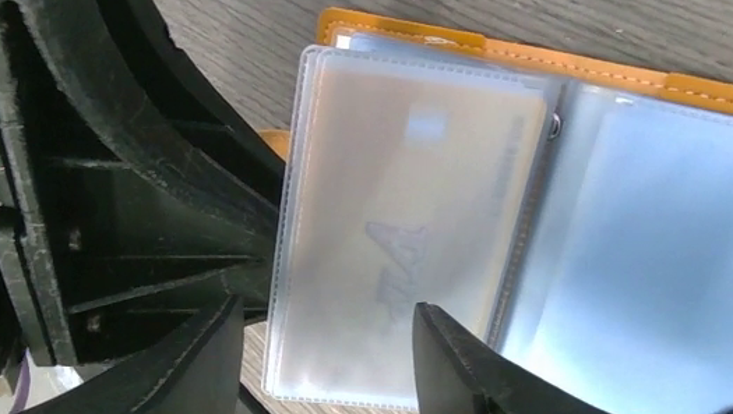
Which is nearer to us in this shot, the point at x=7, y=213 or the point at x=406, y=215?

the point at x=7, y=213

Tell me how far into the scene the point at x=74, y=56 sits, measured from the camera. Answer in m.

roughly 0.09 m

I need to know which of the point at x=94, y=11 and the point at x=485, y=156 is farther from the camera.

the point at x=485, y=156

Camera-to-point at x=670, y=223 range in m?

roughly 0.13 m

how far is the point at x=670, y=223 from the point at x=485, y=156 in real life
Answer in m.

roughly 0.04 m

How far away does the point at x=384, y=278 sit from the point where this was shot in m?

roughly 0.15 m

